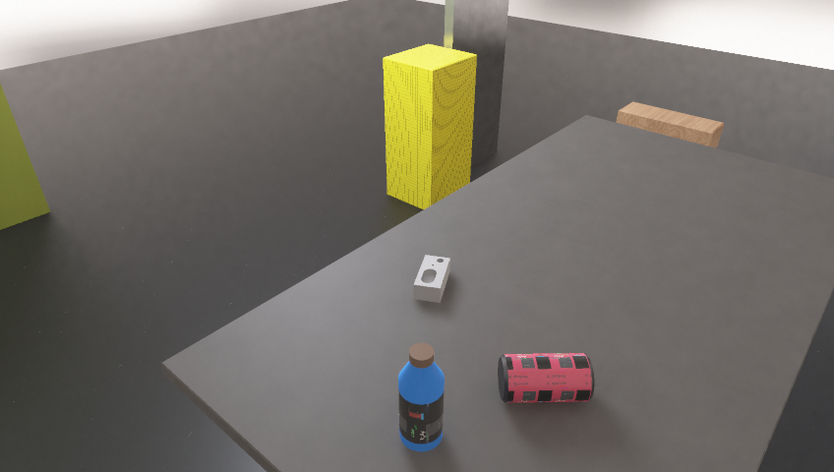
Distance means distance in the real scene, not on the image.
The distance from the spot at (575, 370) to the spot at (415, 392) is 23.5 cm.
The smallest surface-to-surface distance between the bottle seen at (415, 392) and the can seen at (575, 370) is 9.0 cm.
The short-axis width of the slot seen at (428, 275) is 2.4 cm.
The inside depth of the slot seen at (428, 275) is 1.3 cm.
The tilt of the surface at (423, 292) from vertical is 0°.
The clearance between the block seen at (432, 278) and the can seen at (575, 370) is 19.2 cm.
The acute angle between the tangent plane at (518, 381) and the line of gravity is 40°.
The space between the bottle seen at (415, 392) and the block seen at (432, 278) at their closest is 24.8 cm.
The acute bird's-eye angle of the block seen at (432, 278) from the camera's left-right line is 77°.
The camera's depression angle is 32°.
